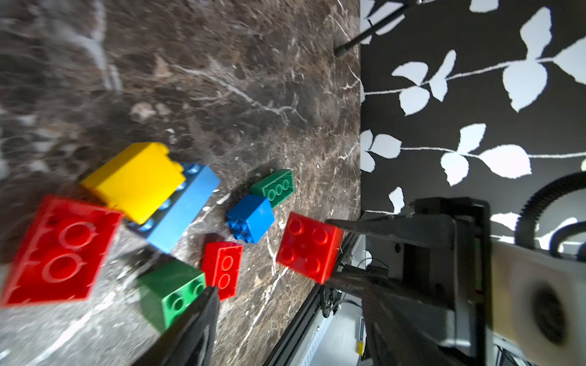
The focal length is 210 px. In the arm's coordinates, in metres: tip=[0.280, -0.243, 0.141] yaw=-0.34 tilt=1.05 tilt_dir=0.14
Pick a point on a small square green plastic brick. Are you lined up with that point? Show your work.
Small square green plastic brick: pixel (171, 286)
Where the gripper would land if lowered vertically: (176, 248)
Offset right in the image ≈ -0.002 m
Offset up in the image ≈ -0.026 m
Image right, in the arm's axes = (cos(yaw), sin(yaw)) = (cos(-0.34), sin(-0.34)) = (0.943, -0.333)
Image up, in the arm's axes = (-sin(yaw), cos(yaw)) = (0.333, 0.943)
Move = offset right × image right + offset up × image up = -0.002 × (0.943, -0.333) + (-0.026) × (0.333, 0.943) = (-0.011, -0.024) m
New position = tip + move = (0.280, -0.243) + (-0.011, -0.024) = (0.269, -0.267) m
Distance to move = √((-0.011)² + (-0.024)²) = 0.026 m
Lined up (within 0.02 m)? 0.026 ≥ 0.02, so no
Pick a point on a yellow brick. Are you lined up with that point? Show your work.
Yellow brick: pixel (139, 178)
Where the gripper would land if lowered vertically: (176, 248)
Offset right in the image ≈ -0.022 m
Offset up in the image ≈ 0.048 m
Image right, in the arm's axes = (cos(yaw), sin(yaw)) = (cos(-0.34), sin(-0.34)) = (0.943, -0.333)
Image up, in the arm's axes = (-sin(yaw), cos(yaw)) = (0.333, 0.943)
Move = offset right × image right + offset up × image up = -0.022 × (0.943, -0.333) + 0.048 × (0.333, 0.943) = (-0.005, 0.053) m
New position = tip + move = (0.280, -0.243) + (-0.005, 0.053) = (0.275, -0.190) m
Distance to move = √((-0.005)² + 0.053²) = 0.053 m
Lined up (within 0.02 m)? 0.053 ≥ 0.02, so no
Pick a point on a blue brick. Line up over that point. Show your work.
Blue brick: pixel (251, 217)
Where the gripper would land if lowered vertically: (176, 248)
Offset right in the image ≈ 0.077 m
Offset up in the image ≈ 0.005 m
Image right, in the arm's axes = (cos(yaw), sin(yaw)) = (cos(-0.34), sin(-0.34)) = (0.943, -0.333)
Image up, in the arm's axes = (-sin(yaw), cos(yaw)) = (0.333, 0.943)
Move = offset right × image right + offset up × image up = 0.077 × (0.943, -0.333) + 0.005 × (0.333, 0.943) = (0.074, -0.021) m
New position = tip + move = (0.280, -0.243) + (0.074, -0.021) = (0.354, -0.264) m
Distance to move = √(0.074² + (-0.021)²) = 0.077 m
Already lined up (within 0.02 m)? 0.077 ≥ 0.02, so no
